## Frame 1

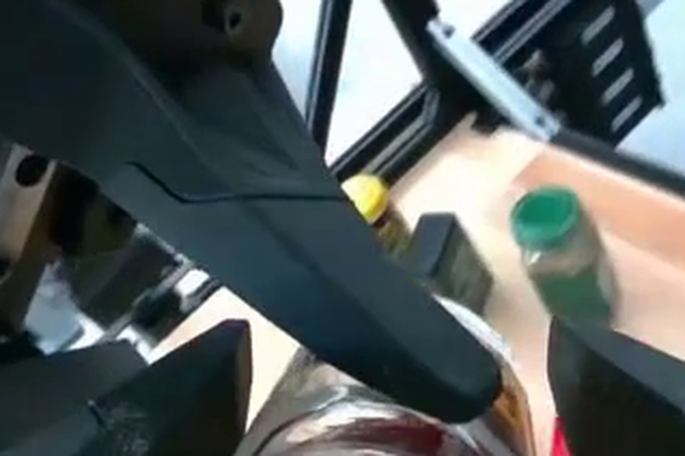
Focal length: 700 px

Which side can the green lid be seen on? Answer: right
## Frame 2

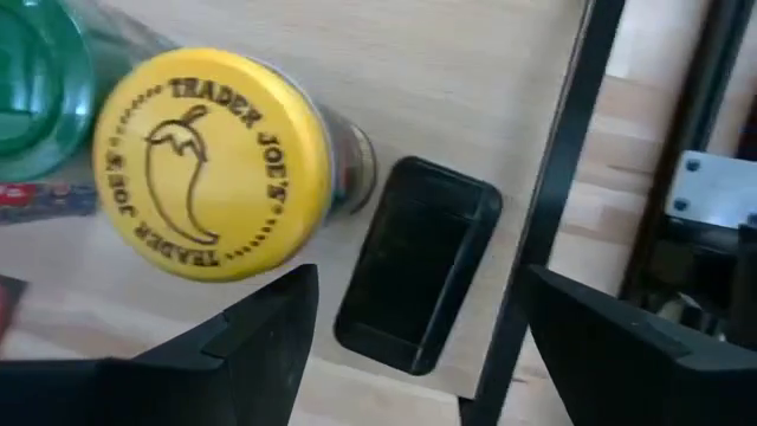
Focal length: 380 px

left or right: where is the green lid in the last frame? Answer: left
